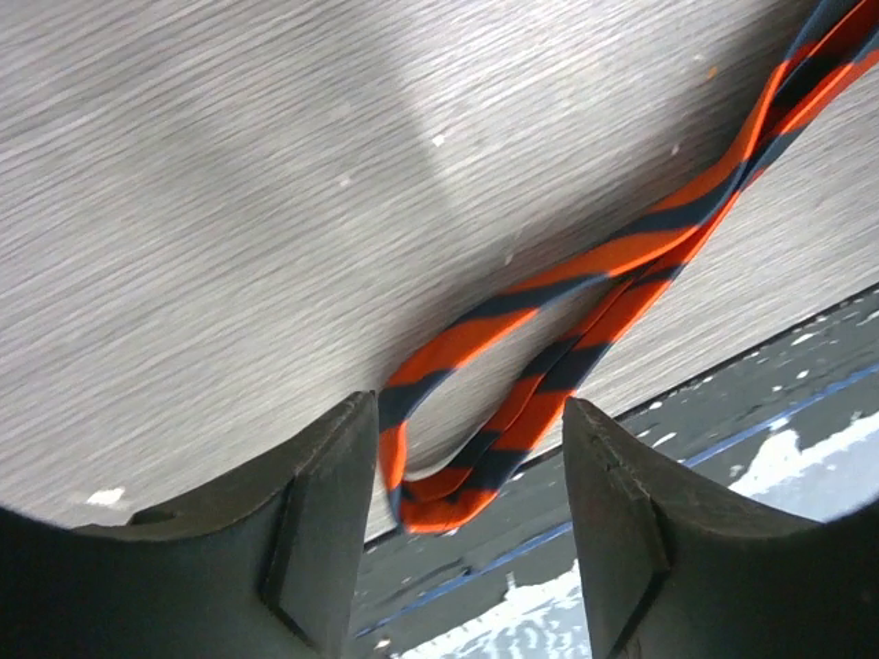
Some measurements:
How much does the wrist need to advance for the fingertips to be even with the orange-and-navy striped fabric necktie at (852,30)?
Approximately 0.138 metres.

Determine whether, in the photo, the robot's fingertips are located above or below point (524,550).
The robot's fingertips appear above point (524,550) in the photo.

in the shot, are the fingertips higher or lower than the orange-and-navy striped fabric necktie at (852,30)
The fingertips are lower in the shot.

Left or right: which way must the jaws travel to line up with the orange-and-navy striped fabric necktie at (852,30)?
Right, no doubt.

